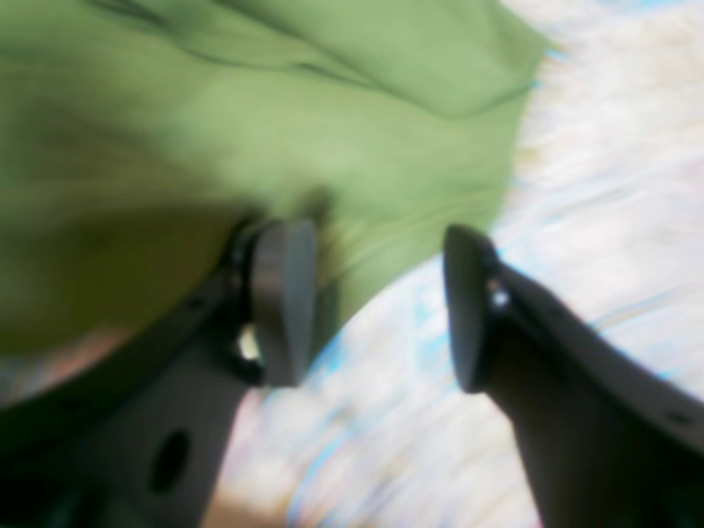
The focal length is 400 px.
Query: Check if the spot at pixel column 586, row 146 is closer to camera than the spot at pixel column 160, row 404.
Result: No
Query: How far off is the spot at pixel column 699, row 358 from whoever took this picture (centimeters)? Reply in plain English.
Result: Estimated at 24.1cm.
Query: Distance from the spot at pixel column 422, row 37 to the spot at pixel column 588, row 290 (centimeters)? Reply in plain English.
Result: My estimate is 16.7cm.
Query: What's the camera depth reading for the spot at pixel column 411, row 339 (centimeters)? Reply in plain English.
Result: It's roughly 21.7cm from the lens.
